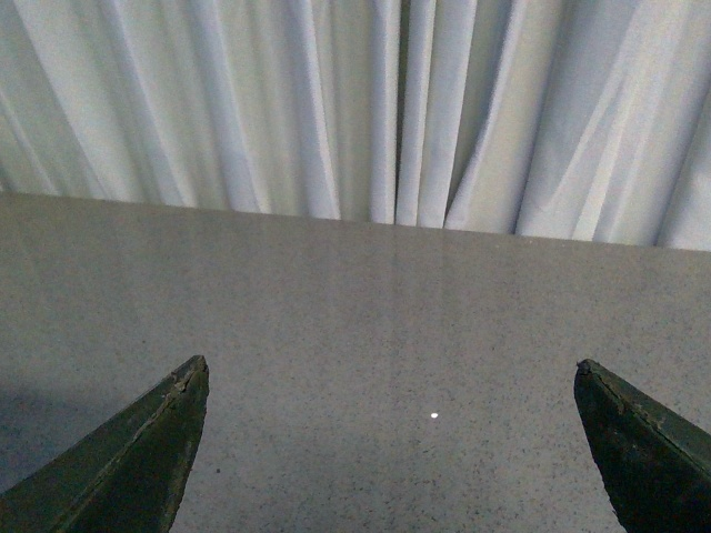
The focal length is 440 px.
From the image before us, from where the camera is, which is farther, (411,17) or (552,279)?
(552,279)

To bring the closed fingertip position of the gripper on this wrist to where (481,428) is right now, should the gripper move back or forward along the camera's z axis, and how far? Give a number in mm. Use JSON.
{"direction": "forward", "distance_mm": 262}

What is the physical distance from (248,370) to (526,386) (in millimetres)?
259

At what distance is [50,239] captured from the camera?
26.19 inches

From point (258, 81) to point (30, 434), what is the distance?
506mm

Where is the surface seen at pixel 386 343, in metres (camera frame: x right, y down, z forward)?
(0.031, 0.073, 0.452)

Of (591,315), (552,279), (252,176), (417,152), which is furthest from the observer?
(252,176)

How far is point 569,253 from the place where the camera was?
0.591 meters

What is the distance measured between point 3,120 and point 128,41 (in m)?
0.320

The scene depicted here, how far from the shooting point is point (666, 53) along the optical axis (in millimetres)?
470

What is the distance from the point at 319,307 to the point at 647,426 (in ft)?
1.447

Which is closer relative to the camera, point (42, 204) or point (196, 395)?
point (196, 395)

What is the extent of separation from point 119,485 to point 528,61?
577 millimetres

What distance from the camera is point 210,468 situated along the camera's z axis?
33.9cm

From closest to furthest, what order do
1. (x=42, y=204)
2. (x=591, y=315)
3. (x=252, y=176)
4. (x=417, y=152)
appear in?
1. (x=591, y=315)
2. (x=417, y=152)
3. (x=252, y=176)
4. (x=42, y=204)

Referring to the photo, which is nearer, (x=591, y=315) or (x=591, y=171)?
(x=591, y=315)

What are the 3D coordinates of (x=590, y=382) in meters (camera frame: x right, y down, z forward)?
(0.050, 0.024, 0.093)

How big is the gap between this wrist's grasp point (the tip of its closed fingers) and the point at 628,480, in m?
0.050

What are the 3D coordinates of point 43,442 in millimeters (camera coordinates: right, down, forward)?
(-259, 142, 363)

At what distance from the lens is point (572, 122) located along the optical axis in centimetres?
51.7

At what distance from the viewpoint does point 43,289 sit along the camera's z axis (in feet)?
1.808

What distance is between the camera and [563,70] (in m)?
0.502

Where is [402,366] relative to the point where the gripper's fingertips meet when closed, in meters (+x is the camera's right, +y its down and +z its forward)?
(0.037, 0.069, 0.323)

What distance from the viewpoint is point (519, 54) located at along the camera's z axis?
507mm

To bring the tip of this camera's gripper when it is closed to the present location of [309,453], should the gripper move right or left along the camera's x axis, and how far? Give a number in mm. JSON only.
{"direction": "left", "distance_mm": 44}

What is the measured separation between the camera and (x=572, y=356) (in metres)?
0.427

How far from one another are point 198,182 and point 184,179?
2.2cm
